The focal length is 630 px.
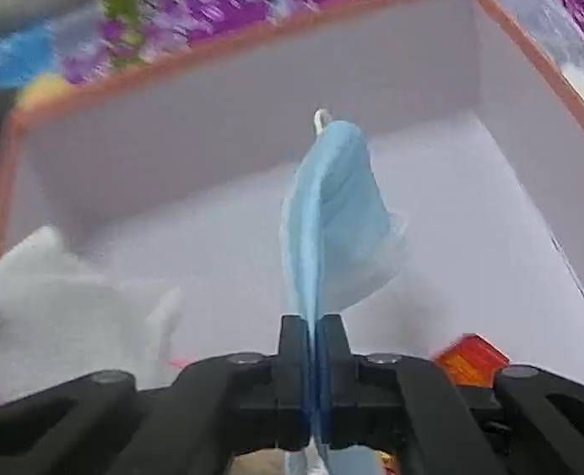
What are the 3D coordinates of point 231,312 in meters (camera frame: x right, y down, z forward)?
(-0.038, 0.047, 0.390)

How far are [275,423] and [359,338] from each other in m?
0.272

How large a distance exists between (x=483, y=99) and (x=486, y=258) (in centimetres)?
12.0

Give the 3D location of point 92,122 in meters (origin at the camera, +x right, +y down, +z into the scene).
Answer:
(-0.128, -0.071, 0.383)

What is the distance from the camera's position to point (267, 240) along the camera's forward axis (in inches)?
16.44

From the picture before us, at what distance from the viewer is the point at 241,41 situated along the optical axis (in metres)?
0.368

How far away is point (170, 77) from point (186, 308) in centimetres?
14.6

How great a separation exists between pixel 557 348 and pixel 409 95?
0.199 meters

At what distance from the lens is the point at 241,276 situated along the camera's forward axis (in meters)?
0.405

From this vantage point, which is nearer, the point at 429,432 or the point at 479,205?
the point at 429,432

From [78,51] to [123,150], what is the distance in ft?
0.790

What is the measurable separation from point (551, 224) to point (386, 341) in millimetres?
126

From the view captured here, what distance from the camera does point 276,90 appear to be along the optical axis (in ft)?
1.307

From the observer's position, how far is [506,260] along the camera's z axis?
1.212 feet

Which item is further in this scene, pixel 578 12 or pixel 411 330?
pixel 578 12

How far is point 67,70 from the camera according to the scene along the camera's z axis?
0.575 metres

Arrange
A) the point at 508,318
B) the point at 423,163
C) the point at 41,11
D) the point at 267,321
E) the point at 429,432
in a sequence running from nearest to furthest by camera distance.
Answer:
the point at 429,432
the point at 508,318
the point at 267,321
the point at 423,163
the point at 41,11

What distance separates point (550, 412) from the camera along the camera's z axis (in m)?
0.077

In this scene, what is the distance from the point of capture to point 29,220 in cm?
35.6

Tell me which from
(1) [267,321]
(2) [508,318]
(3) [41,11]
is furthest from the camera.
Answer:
(3) [41,11]

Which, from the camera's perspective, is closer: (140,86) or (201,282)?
(140,86)

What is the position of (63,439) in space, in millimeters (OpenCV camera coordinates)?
(-28, 25, 71)

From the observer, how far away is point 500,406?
0.086m
